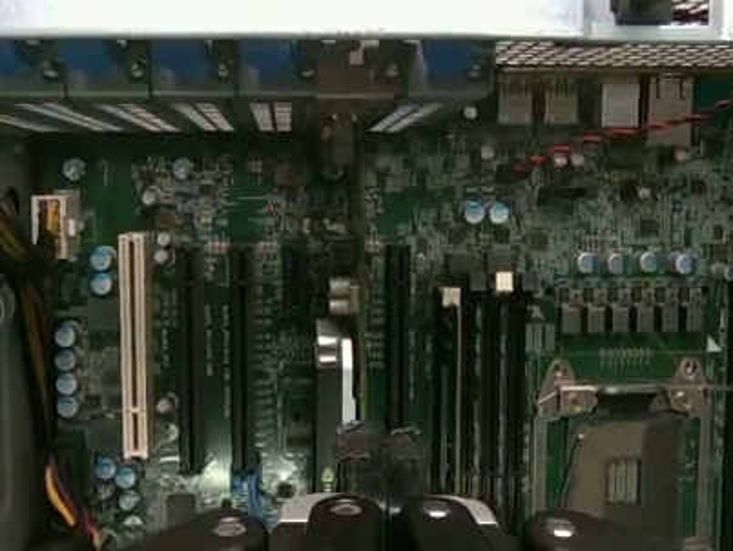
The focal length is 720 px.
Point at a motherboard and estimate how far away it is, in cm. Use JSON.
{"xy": [471, 303], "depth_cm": 28.0}
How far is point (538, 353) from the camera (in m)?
0.292
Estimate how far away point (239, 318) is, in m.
0.283
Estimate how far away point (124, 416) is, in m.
0.270
